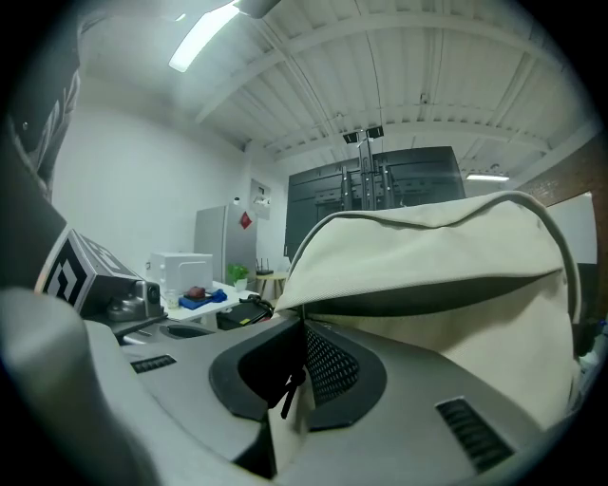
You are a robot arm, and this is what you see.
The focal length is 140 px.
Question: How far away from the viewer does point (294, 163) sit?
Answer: 9.1 ft.

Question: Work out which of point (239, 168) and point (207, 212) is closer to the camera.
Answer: Point (207, 212).

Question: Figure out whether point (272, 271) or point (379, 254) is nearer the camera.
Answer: Point (379, 254).

